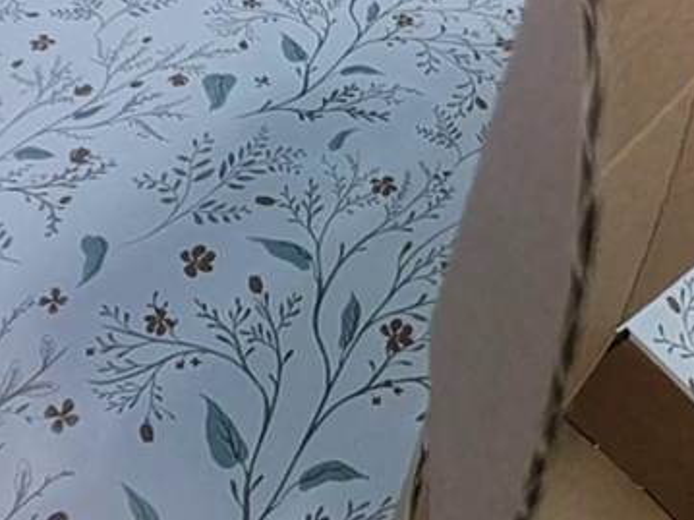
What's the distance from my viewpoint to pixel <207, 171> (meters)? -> About 0.331 m from the camera.
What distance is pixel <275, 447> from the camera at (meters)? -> It's 0.251 m away.
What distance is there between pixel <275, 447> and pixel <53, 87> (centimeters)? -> Roughly 24.6 cm in a straight line.
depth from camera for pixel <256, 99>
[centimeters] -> It's 36.7 cm away.
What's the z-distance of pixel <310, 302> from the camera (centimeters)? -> 29.3 cm.
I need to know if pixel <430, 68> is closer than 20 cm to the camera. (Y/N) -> N
